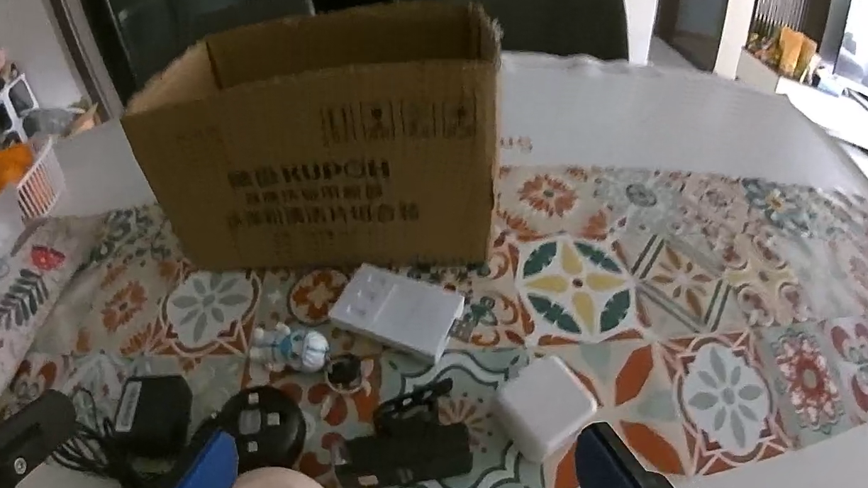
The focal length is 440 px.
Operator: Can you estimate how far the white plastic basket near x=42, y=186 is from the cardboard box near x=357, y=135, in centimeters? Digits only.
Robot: 51
